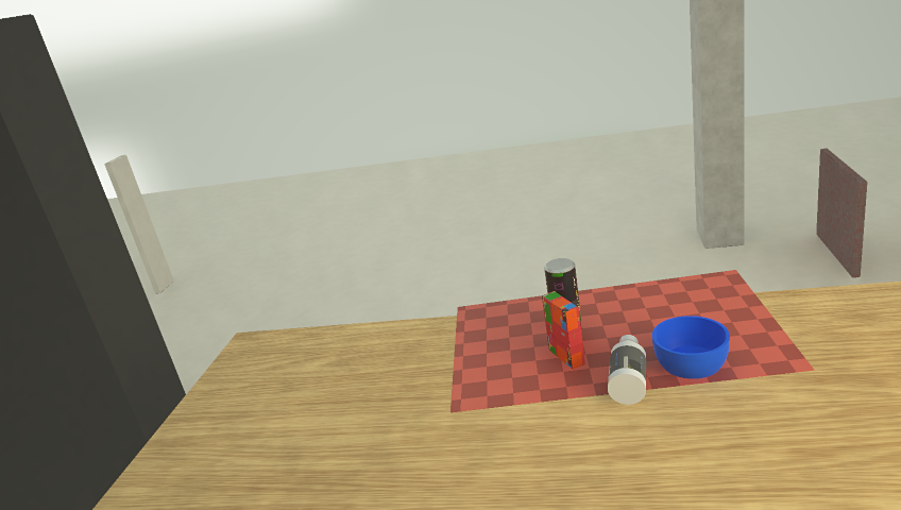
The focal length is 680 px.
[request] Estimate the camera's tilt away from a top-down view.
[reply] 66 degrees.
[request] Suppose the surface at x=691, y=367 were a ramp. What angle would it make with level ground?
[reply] 81 degrees.
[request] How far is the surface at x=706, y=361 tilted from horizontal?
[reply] 85 degrees.
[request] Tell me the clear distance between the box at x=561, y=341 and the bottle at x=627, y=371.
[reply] 0.046 m.
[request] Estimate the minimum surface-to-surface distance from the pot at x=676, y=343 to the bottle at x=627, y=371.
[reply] 0.015 m.
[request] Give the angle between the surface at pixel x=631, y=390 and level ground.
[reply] 90 degrees.
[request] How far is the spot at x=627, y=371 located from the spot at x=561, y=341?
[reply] 0.150 m.
